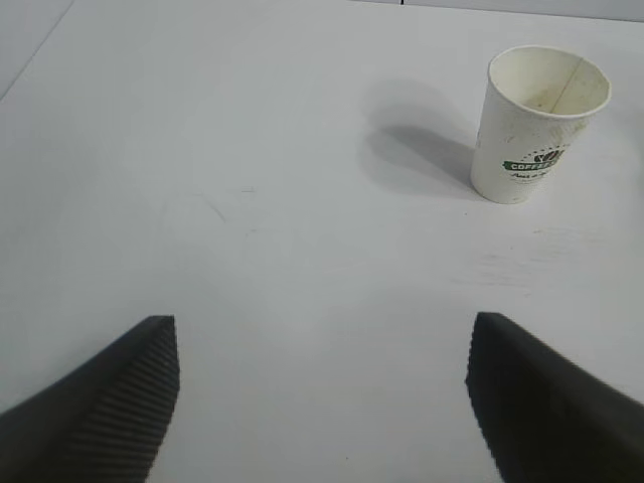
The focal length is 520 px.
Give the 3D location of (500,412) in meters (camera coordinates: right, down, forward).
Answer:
(0.035, 0.037, 0.107)

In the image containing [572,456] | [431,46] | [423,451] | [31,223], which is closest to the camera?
[572,456]

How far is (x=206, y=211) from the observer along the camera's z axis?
1.499 feet

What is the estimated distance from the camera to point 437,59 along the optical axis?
0.591 m

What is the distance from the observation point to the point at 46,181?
18.64 inches

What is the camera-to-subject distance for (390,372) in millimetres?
373

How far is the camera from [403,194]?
0.473 meters

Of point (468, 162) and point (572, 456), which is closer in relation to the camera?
point (572, 456)

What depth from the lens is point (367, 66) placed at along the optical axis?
0.581m

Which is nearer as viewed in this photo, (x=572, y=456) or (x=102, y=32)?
(x=572, y=456)

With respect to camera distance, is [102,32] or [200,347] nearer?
[200,347]

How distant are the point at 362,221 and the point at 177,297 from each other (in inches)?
6.54

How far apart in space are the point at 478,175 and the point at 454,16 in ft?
0.911

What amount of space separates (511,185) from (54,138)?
429 mm

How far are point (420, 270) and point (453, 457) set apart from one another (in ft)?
0.469

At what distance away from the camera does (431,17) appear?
639mm

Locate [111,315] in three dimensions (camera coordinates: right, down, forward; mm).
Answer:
(-165, 66, 396)

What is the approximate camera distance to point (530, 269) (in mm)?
427

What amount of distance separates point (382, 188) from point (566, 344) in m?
0.197

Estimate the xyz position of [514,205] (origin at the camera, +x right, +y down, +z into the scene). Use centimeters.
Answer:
(16.7, -2.0, 46.8)

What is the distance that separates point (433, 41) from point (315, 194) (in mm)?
271

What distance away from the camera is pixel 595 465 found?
0.073 m

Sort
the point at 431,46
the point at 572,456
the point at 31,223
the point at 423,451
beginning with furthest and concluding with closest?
the point at 431,46 → the point at 31,223 → the point at 423,451 → the point at 572,456
